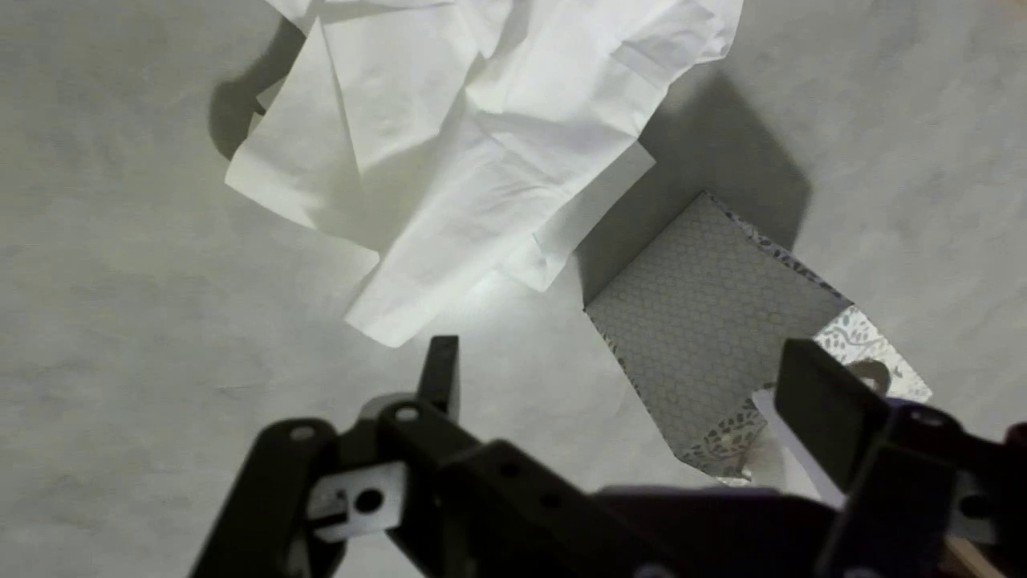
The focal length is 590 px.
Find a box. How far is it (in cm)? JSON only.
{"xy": [707, 321], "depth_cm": 32.6}
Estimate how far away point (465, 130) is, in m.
0.244
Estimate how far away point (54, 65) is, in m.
0.254
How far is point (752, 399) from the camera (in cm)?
28.6
